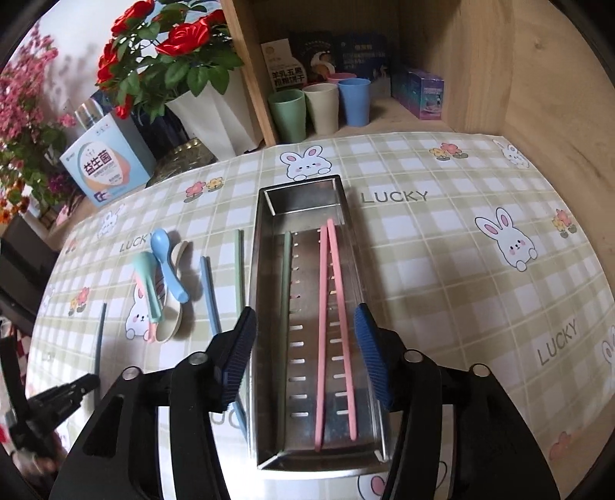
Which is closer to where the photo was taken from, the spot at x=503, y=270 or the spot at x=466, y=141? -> the spot at x=503, y=270
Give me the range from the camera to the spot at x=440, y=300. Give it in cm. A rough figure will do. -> 20 centimetres
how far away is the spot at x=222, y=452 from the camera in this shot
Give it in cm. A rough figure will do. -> 15 centimetres
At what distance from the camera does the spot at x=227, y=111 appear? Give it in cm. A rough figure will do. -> 36 centimetres
